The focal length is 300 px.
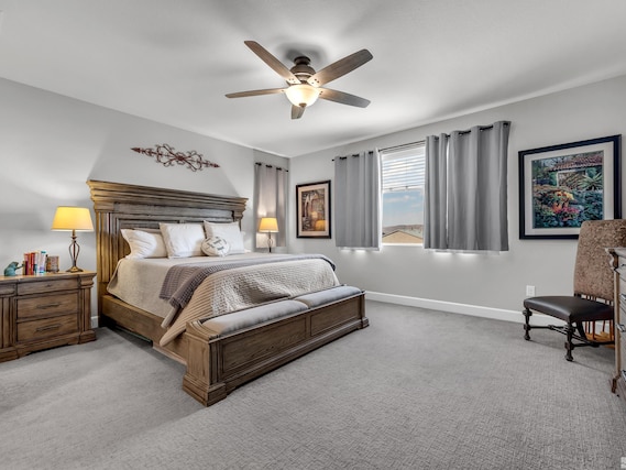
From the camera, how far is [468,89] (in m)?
3.13

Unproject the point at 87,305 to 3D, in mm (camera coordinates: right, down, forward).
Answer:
(-2211, 690, 2986)

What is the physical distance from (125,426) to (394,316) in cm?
293

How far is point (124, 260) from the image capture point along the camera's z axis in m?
3.32

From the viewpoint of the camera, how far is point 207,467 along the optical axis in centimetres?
137

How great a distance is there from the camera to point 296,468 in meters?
1.36

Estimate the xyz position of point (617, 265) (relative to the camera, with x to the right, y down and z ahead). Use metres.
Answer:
(1.87, 0.19, 1.85)

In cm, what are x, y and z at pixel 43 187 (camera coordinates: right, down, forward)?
(-278, -49, 314)

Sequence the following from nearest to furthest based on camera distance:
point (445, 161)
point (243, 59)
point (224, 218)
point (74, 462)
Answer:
point (74, 462) → point (243, 59) → point (445, 161) → point (224, 218)

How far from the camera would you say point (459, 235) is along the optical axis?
378 centimetres

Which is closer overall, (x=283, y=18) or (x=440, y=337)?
(x=283, y=18)

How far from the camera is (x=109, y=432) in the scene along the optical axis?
5.29ft

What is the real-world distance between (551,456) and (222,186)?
460 centimetres

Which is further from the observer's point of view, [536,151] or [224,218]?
[224,218]

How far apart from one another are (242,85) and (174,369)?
8.70 feet

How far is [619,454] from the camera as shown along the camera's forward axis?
1.40 m

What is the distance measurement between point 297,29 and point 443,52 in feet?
4.02

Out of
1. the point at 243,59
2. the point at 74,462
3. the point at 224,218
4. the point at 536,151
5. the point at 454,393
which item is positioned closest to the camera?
the point at 74,462

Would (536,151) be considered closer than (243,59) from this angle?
No

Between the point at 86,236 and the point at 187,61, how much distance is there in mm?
2254

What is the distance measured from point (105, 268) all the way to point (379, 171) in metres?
3.79

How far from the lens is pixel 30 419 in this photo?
5.66 ft

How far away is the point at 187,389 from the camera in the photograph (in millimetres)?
2001
